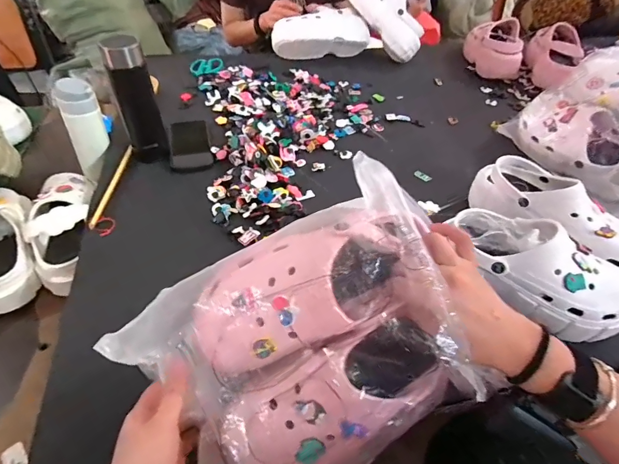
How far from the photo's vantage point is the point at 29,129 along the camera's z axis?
934 millimetres

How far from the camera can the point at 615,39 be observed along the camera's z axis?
1320 mm

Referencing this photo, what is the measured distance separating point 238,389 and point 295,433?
6.5 centimetres

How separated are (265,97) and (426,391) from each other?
0.70m

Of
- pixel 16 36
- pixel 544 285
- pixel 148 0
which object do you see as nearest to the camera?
pixel 544 285

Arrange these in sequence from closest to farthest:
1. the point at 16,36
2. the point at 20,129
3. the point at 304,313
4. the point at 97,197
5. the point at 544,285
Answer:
the point at 304,313
the point at 544,285
the point at 97,197
the point at 20,129
the point at 16,36

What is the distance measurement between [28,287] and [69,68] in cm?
107.7

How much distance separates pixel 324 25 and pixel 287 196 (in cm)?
58.2

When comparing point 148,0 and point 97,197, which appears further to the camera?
point 148,0

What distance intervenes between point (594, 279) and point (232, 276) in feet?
1.42

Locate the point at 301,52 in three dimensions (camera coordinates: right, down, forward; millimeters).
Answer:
(-21, -487, 1034)

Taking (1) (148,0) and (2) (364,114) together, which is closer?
(2) (364,114)

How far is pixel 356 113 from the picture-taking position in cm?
84.9

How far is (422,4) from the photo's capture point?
6.691 feet

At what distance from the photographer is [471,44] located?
1.05 meters

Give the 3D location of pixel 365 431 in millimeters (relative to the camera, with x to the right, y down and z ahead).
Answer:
(50, 179, 343)

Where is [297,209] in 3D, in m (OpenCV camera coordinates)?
(-0.020, -0.037, 0.626)

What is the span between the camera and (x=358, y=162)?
1.334 feet

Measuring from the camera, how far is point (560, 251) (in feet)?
1.51

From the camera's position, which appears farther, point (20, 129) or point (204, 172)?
point (20, 129)

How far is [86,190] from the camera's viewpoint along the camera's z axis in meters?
0.71

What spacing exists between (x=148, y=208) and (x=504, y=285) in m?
0.55

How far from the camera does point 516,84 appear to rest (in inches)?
38.28
